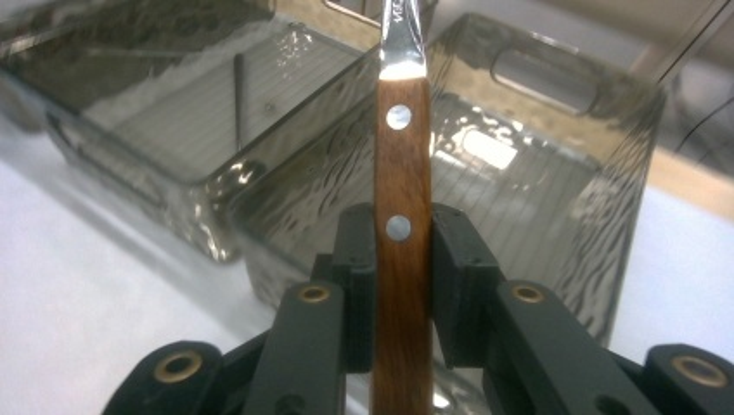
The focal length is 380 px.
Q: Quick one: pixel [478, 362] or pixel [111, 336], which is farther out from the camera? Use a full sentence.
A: Depth comparison of pixel [111, 336] and pixel [478, 362]: the farther is pixel [111, 336].
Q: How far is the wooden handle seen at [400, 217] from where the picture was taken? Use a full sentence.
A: The depth at the wooden handle seen at [400, 217] is 7.9 cm.
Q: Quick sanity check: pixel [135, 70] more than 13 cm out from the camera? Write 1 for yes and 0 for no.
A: 1
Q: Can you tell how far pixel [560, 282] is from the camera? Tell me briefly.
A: The z-distance from the camera to pixel [560, 282] is 23.4 cm.
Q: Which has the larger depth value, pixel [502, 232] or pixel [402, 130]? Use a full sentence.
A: Out of pixel [502, 232] and pixel [402, 130], the one further from the camera is pixel [502, 232].
